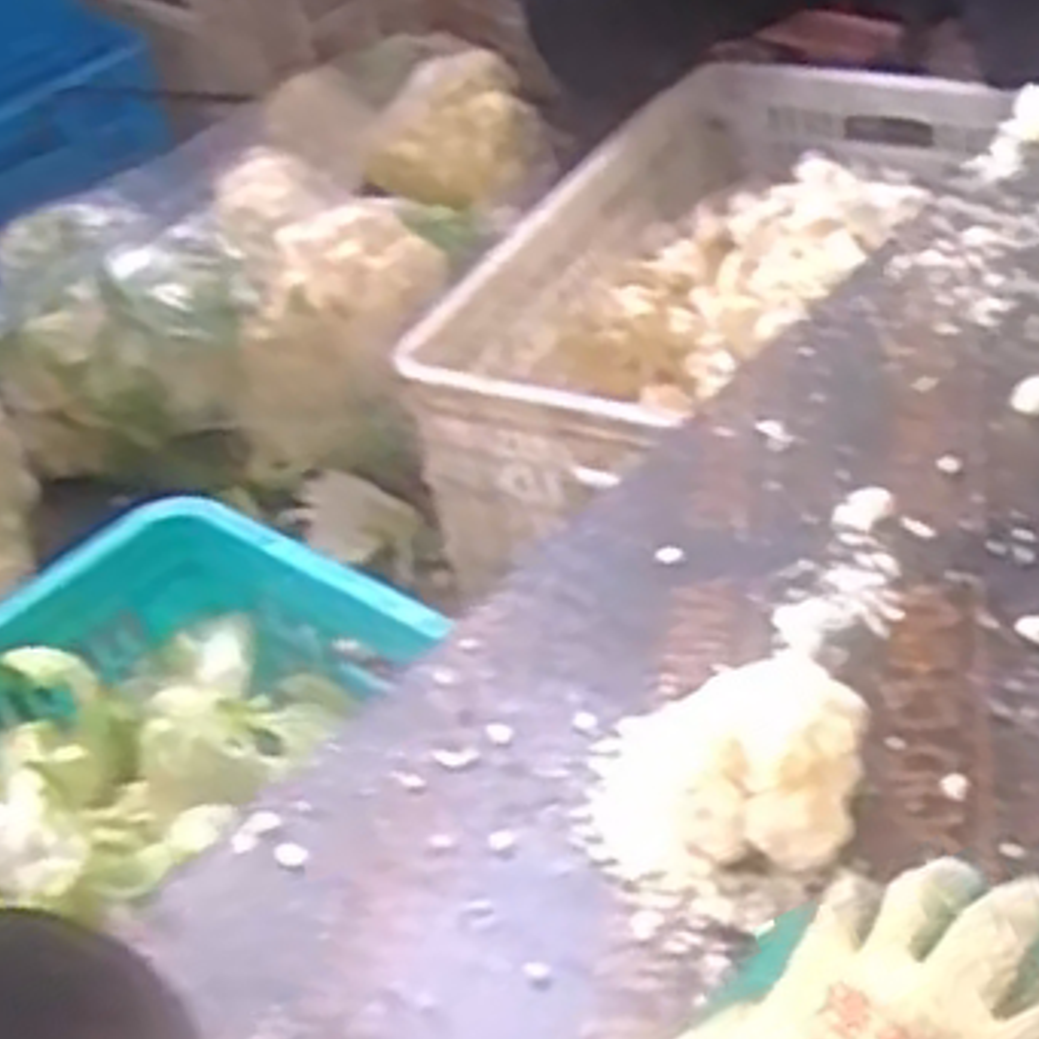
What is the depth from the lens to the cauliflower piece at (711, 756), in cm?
64.4
